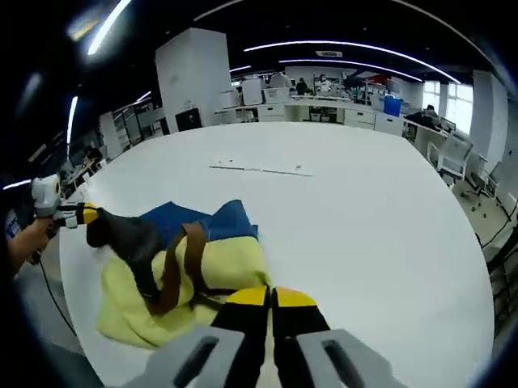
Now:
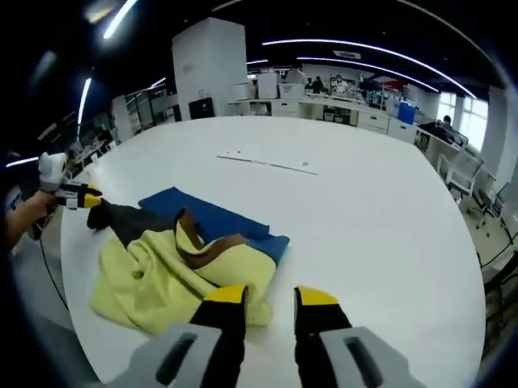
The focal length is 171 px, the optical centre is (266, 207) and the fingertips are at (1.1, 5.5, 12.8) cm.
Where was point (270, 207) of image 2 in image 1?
[267, 212]
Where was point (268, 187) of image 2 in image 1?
[263, 194]
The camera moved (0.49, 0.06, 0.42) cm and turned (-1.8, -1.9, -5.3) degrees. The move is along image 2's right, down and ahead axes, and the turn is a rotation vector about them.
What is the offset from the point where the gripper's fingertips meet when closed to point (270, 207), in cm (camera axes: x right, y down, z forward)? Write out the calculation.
Match in image 1: (267, 212)
Lens distortion: small
Corrected for the turn = (267, 212) rotated by (1.8, 1.9, 5.3) degrees = (272, 207)
Disparity in x = 272 − 270 = 2 px, too small to triangulate
Estimated depth ≈ 29.2 cm
Right of the camera = (x − centre x) × depth / focal length = (270 − 266) × 29.2 / 171 = 0.7 cm
Down from the camera = (y − centre y) × depth / focal length = (207 − 207) × 29.2 / 171 = 0.0 cm
From the fingertips = (right, down, depth) − fingertips = (0.7, 0.0, 29.2) − (1.1, 5.5, 12.8) = (-0.4, -5.5, 16.4) cm
Between the fingers? no
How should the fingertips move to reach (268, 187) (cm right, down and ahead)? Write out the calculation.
Match in image 1: (263, 194)
Lens distortion: small
Corrected for the turn = (263, 194) rotated by (1.8, 1.9, 5.3) degrees = (270, 189)
Disparity in x = 270 − 268 = 2 px, too small to triangulate
Estimated depth ≈ 33.8 cm
Right of the camera = (x − centre x) × depth / focal length = (268 − 266) × 33.8 / 171 = 0.4 cm
Down from the camera = (y − centre y) × depth / focal length = (187 − 207) × 33.8 / 171 = -4.0 cm
From the fingertips = (right, down, depth) − fingertips = (0.4, -4.0, 33.8) − (1.1, 5.5, 12.8) = (-0.7, -9.5, 21.0) cm
Between the fingers? no
